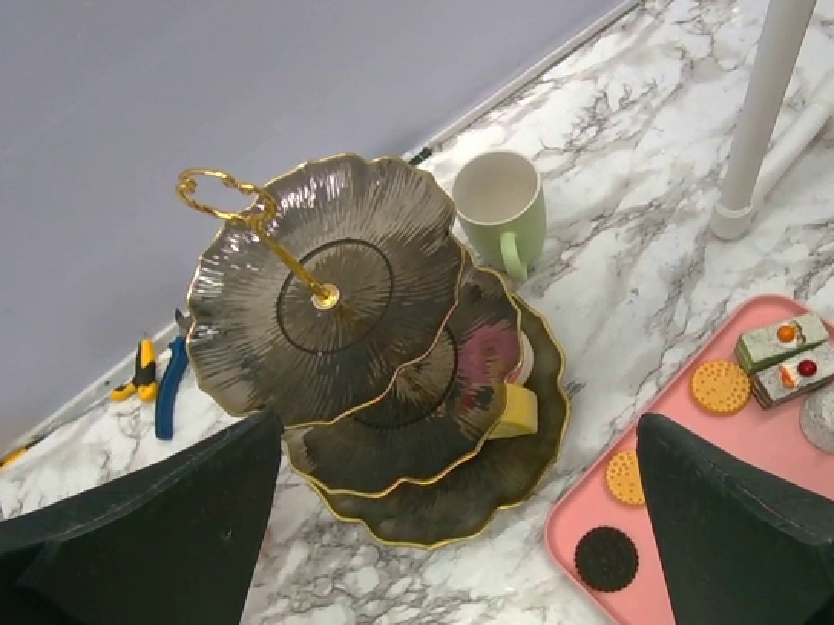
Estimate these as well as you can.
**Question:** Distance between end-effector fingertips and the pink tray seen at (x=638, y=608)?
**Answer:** 15.1 inches

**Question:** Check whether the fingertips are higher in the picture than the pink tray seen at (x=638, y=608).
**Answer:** yes

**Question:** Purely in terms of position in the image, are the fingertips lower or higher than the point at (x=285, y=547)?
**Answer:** higher

